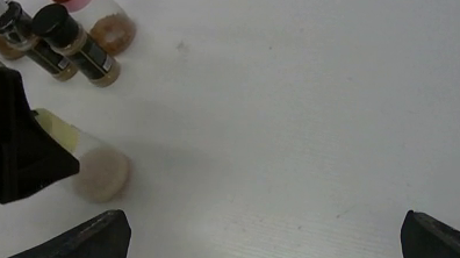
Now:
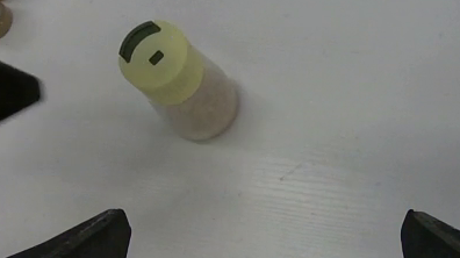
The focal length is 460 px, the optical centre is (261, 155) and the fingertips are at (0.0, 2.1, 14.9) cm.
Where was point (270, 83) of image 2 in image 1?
[332, 135]
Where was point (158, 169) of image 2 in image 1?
[229, 203]
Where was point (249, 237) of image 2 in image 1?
out of view
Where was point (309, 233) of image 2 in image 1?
out of view
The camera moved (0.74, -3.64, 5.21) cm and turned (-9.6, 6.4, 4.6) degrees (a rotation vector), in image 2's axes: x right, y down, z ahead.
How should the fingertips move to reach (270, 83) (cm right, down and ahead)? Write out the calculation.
Match in image 1: (332, 135)
Lens distortion: small
Corrected for the turn = (332, 135) rotated by (9.6, -6.4, -4.6) degrees = (276, 53)
Disparity in y = 53 - 83 = -30 px
Pixels from centre = 53 - 155 = -102 px
Depth = (focal length * move down - pixels from centre * move ahead) / disparity = (460 * (-3.64) - (-102) * 5.21) / (-30) = (-1674.4 - (-531.42)) / (-30) = -1142.98 / (-30) = 38.1 cm
Right of the camera = (x - centre x) * depth / focal length = (270 - 261) * 38.1 / 460 = 0.7 cm
Down from the camera = (y - centre y) * depth / focal length = (83 - 155) * 38.1 / 460 = -6.0 cm
Offset = (right, down, depth) - fingertips = (0.7, -6.0, 38.1) - (0.0, 2.1, 14.9) = (0.7, -8.1, 23.2) cm
Would closing now pinch that exact spot? no
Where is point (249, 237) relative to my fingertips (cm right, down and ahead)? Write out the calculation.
Match in image 1: out of view, so can't triangulate
Depth ~ 35.6 cm
Right of the camera = (x - centre x) * depth / focal length = (249 - 261) * 35.6 / 460 = -0.9 cm
Down from the camera = (y - centre y) * depth / focal length = (237 - 155) * 35.6 / 460 = 6.3 cm
Offset = (right, down, depth) - fingertips = (-0.9, 6.3, 35.6) - (0.0, 2.1, 14.9) = (-0.9, 4.2, 20.7) cm
Would closing now pinch that exact spot? no
